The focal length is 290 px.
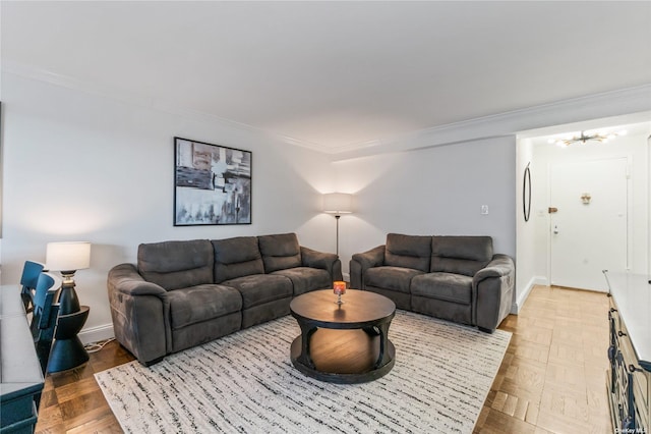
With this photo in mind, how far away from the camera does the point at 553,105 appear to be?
3297 mm

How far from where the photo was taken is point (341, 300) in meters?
2.66

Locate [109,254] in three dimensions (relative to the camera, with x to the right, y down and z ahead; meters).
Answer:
(-2.17, 0.37, 2.95)

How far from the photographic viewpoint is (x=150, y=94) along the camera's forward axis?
3051 millimetres

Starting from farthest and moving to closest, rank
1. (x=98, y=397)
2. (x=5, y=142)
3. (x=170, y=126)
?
1. (x=170, y=126)
2. (x=5, y=142)
3. (x=98, y=397)

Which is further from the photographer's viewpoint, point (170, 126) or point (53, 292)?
point (170, 126)

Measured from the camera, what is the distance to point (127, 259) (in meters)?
3.08

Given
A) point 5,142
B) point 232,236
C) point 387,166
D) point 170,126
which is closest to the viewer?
point 5,142

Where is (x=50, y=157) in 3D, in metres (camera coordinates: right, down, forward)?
(-2.46, -0.53, 2.63)

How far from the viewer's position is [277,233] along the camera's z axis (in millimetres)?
4598

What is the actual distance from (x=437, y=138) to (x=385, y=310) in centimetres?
286

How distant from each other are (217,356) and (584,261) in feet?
18.5

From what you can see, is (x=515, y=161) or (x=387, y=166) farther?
(x=387, y=166)

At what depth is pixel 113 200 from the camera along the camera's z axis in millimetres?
2979

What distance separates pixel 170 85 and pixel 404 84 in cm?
223

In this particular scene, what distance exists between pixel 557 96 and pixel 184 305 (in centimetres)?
423

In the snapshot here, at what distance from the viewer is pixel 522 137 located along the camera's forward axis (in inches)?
147

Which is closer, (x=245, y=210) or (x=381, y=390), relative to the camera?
(x=381, y=390)

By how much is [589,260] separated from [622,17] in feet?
13.9

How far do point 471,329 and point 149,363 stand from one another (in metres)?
3.09

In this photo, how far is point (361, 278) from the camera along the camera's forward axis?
4.07 meters

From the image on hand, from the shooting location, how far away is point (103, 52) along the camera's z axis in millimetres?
2250

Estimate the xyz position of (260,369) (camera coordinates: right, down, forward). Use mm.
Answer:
(-514, 1210, 2340)
